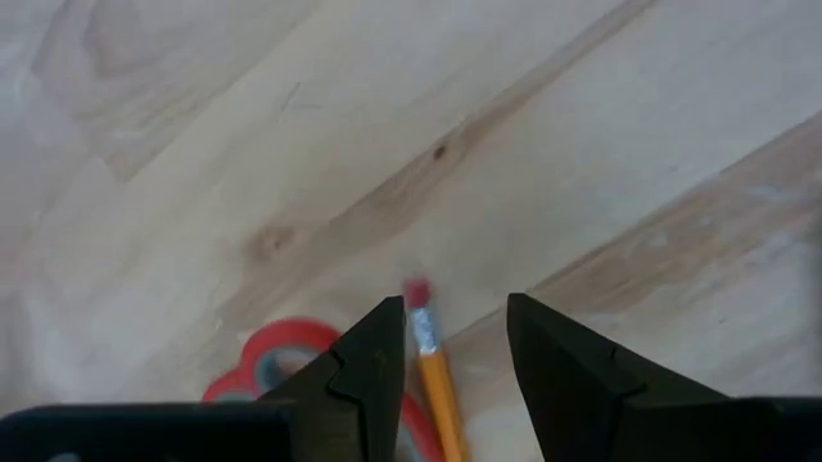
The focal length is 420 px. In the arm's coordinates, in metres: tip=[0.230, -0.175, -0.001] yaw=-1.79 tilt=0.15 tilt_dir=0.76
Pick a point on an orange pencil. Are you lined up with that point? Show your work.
Orange pencil: pixel (434, 372)
Where the gripper would land: (454, 289)
Offset right in the picture ≈ -0.006 m
Offset up in the picture ≈ -0.025 m
Picture right, in the arm's axes = (cos(yaw), sin(yaw)) = (cos(-1.79), sin(-1.79)) = (-0.217, -0.976)
Picture up, in the arm's axes = (-sin(yaw), cos(yaw)) = (0.976, -0.217)
Move = offset right × picture right + offset up × picture up = -0.006 × (-0.217, -0.976) + (-0.025) × (0.976, -0.217) = (-0.023, 0.011) m
New position = tip + move = (0.230, -0.175) + (-0.023, 0.011) = (0.207, -0.164) m
Distance to move = √((-0.023)² + 0.011²) = 0.025 m
Lined up (within 0.02 m)? 0.025 ≥ 0.02, so no
